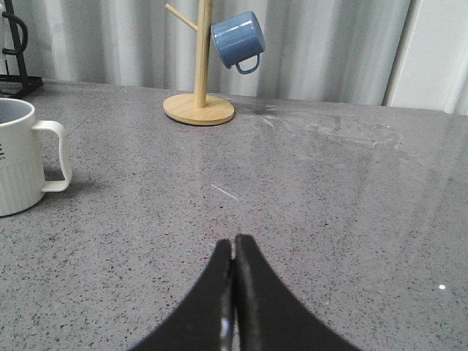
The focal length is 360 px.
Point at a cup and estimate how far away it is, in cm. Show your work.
Position in the image: (238, 36)
Edges: (218, 53), (262, 37)
Span in pixels = √((262 − 218)² + (53 − 37)²) = 47 px
Real span ≈ 7.3 cm
Depth = focal length × real span ÷ span in pixels = 360 × 7.3 ÷ 47 = 55.9 cm
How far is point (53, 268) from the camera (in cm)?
29.4
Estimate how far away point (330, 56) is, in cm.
72.6
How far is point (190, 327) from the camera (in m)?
0.068
